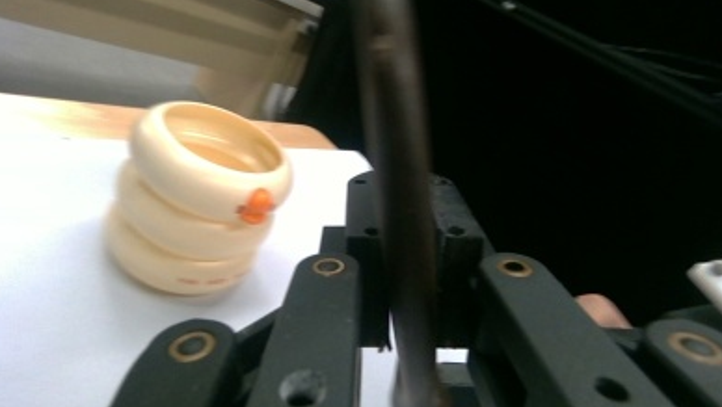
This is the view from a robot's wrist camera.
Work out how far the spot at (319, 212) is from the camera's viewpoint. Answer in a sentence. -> The distance between the lens and the spot at (319, 212) is 17.1 in.
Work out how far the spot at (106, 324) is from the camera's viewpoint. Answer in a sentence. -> The distance between the lens and the spot at (106, 324) is 8.9 in.
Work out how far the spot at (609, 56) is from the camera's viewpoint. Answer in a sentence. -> The distance between the lens and the spot at (609, 56) is 38.1 in.
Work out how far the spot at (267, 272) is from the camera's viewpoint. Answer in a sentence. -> The distance between the lens and the spot at (267, 272) is 12.7 in.
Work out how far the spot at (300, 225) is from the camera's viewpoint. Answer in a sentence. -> The distance between the lens and the spot at (300, 225) is 15.7 in.
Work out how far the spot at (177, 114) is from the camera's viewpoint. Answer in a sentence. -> The distance between the lens and the spot at (177, 114) is 10.2 in.
